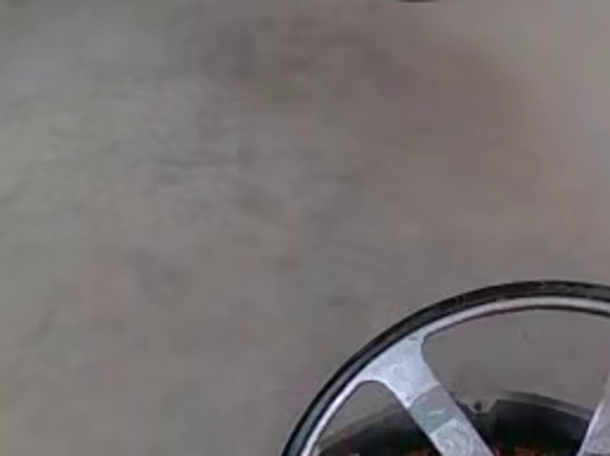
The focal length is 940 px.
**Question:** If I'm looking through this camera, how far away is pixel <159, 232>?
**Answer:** approx. 23.5 cm

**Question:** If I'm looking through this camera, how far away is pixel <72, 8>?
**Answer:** approx. 30.5 cm

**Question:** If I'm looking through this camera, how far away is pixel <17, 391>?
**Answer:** approx. 20.5 cm

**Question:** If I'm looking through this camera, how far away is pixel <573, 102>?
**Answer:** approx. 25.7 cm

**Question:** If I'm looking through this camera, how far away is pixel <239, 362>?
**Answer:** approx. 20.5 cm

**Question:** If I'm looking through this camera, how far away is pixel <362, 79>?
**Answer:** approx. 27.0 cm

